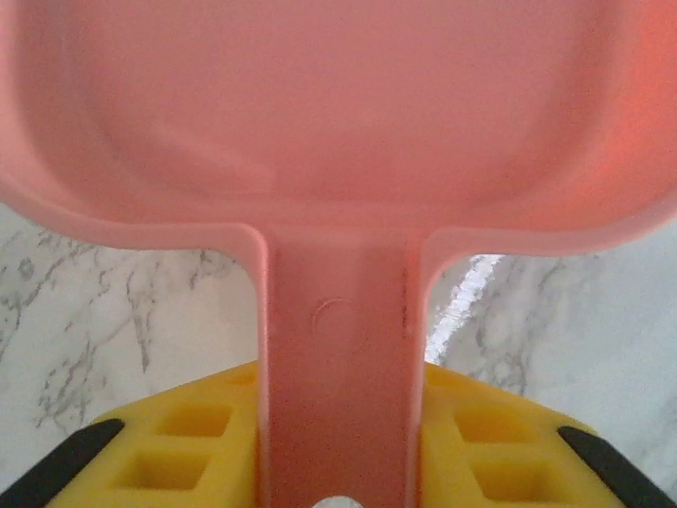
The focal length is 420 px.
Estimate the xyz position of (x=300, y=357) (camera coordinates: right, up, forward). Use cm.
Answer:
(-0.6, -1.8, 7.0)

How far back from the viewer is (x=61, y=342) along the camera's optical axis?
11.5 centimetres

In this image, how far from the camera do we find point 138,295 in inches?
4.47

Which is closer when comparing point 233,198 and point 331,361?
point 331,361

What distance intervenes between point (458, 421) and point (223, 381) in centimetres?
4.6

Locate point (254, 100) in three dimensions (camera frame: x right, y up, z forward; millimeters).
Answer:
(-21, 38, 104)

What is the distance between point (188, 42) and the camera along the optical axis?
102mm

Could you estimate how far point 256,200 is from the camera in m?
0.109

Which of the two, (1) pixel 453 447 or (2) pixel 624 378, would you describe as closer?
(1) pixel 453 447

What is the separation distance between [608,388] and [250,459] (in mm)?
118

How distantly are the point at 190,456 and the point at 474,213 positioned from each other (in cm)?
8.5

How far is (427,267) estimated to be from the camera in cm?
6.5

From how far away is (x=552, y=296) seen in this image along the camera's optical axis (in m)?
0.121

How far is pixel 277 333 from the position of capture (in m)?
0.070

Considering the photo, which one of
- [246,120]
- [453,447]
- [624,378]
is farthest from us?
[624,378]

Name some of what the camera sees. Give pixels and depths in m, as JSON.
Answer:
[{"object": "pan", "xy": [339, 106], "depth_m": 0.106}]

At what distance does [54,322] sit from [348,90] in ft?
0.334

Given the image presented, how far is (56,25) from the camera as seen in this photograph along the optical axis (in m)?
0.099
